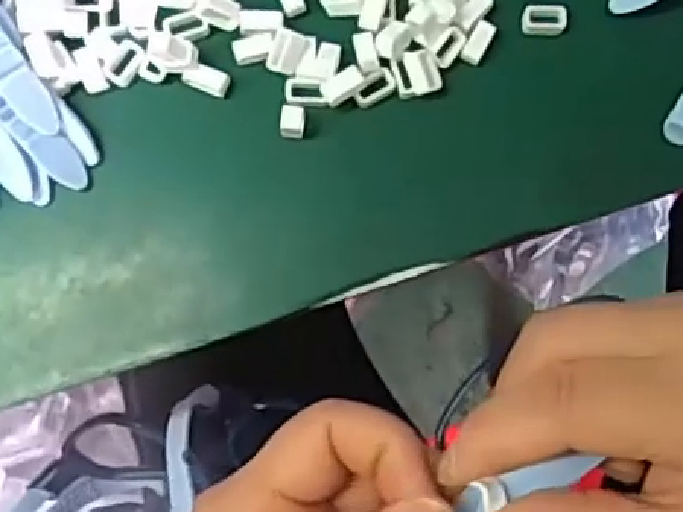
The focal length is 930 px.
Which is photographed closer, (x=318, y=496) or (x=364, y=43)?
(x=318, y=496)

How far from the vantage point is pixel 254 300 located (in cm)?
30.2

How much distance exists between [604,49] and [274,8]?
112 mm

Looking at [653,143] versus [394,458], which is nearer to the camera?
[394,458]

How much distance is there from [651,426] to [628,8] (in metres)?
0.155

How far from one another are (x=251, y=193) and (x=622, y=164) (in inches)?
4.87

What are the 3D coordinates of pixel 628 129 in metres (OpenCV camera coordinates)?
(0.097, -0.042, 0.305)

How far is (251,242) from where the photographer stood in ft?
0.998

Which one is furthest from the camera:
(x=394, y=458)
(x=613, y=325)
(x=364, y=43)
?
(x=364, y=43)

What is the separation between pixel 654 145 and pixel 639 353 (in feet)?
0.369

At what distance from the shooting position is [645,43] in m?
0.307

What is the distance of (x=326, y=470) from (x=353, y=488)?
17 millimetres

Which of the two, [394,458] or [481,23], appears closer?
[394,458]

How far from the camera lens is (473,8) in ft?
0.990

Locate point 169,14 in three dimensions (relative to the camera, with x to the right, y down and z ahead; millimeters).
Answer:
(-55, -78, 302)

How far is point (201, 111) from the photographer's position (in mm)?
307

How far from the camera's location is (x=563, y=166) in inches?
12.06

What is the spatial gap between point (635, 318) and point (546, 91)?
114 millimetres

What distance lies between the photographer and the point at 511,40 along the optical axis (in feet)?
1.015

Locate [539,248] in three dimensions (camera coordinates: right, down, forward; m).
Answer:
(0.219, -0.008, 1.017)

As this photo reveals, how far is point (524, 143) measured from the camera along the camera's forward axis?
0.308 meters

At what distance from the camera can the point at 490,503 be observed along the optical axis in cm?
23.2

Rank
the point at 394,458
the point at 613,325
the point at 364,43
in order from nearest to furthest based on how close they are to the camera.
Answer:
1. the point at 613,325
2. the point at 394,458
3. the point at 364,43
